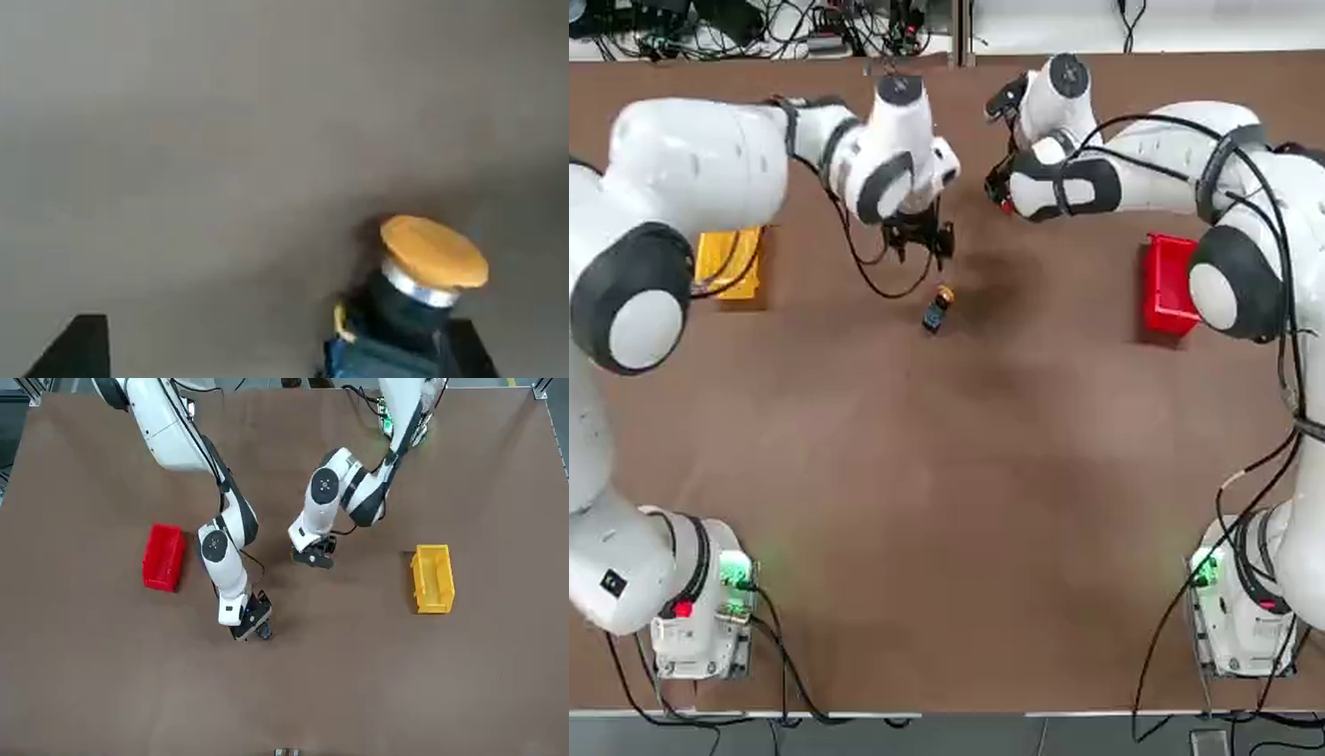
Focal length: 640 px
How far does the TCP still need to travel forward to reach the level of the bottle at pixel (399, 332)? Roughly is fine. Reply in plain English.
5 cm forward.

Left or right: which way must the jaws travel to line up with the bottle at pixel (399, 332)? Reply in plain English.
Hmm, right.

